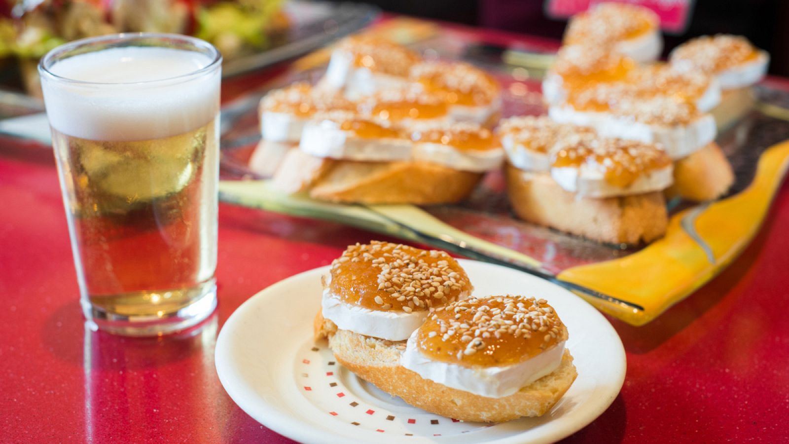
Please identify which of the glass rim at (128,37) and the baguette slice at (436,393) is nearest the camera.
The baguette slice

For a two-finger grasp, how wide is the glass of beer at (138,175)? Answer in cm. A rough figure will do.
6 cm

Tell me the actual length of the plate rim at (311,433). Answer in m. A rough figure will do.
0.14 m

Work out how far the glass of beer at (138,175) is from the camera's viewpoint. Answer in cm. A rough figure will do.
46 cm

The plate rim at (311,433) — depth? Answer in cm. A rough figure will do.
39 cm

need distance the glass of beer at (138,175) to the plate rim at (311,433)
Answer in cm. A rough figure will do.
13 cm

